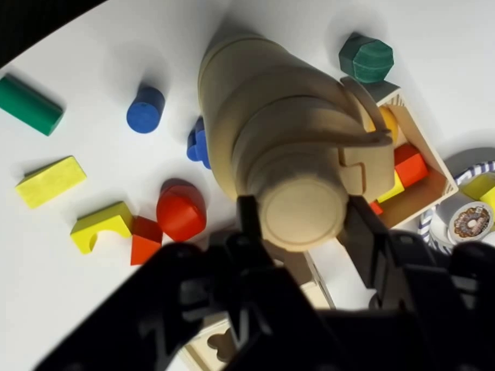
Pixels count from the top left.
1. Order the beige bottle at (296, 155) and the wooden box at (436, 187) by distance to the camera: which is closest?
the beige bottle
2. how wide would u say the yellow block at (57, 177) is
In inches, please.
1.3 inches
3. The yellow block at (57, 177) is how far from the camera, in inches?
17.2 inches
